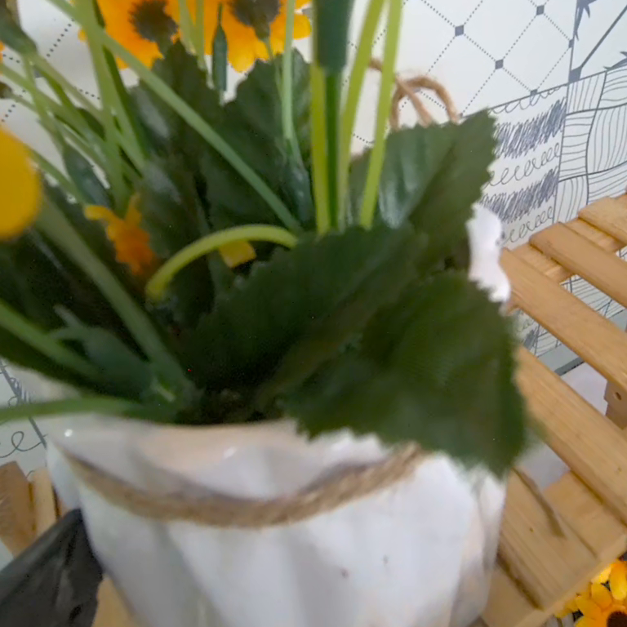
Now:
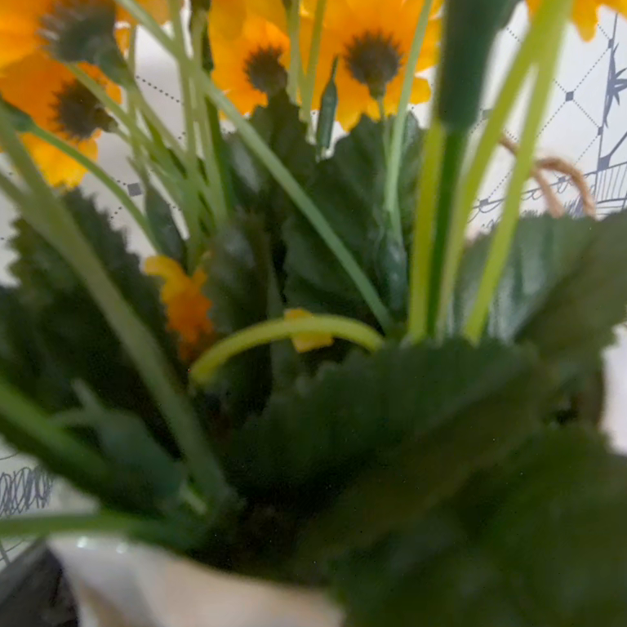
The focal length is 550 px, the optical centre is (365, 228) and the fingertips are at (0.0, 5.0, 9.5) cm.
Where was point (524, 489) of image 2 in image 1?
[414, 323]
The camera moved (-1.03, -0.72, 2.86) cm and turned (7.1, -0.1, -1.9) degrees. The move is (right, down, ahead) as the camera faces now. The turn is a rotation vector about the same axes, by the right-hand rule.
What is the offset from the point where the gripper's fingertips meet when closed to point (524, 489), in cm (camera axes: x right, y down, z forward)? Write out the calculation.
Match in image 1: (414, 323)
Lens distortion: small
With the camera's turn undone = (414, 323) rotated by (-7.1, 0.1, 1.9) degrees = (412, 397)
Parallax in x = 412 - 524 = -112 px
Pixels from centre = 412 - 365 = 47 px
Depth = (focal length × move right - pixels from centre × move ahead) / parallax = (550 × (-1.03) - 47 × 2.86) / (-112) = (-566.5 - 134.42) / (-112) = -700.92 / (-112) = 6.3 cm
Right of the camera ≈ 1.8 cm
Down from the camera ≈ 2.8 cm
Offset = (right, down, depth) - fingertips = (1.8, 2.8, 6.3) - (0.0, 5.0, 9.5) = (1.8, -2.2, -3.2) cm
Between the fingers? no
